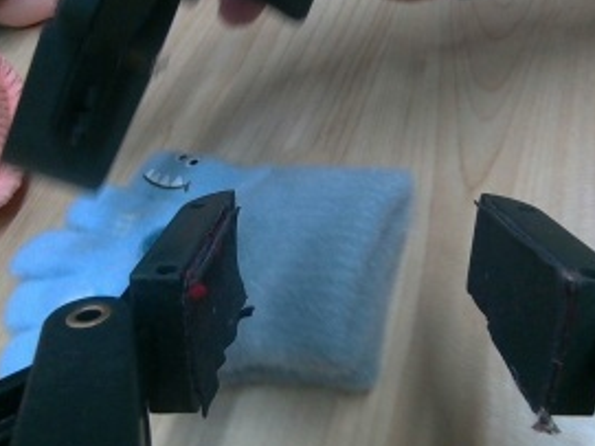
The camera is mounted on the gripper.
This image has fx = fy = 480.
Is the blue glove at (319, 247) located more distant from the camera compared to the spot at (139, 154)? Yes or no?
No
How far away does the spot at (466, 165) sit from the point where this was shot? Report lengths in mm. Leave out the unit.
158
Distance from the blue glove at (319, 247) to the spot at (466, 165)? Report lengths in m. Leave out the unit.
0.068
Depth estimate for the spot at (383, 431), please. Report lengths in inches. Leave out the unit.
4.8
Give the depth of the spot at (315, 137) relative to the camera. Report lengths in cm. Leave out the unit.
18.4
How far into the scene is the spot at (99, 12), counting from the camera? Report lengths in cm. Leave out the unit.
10.7
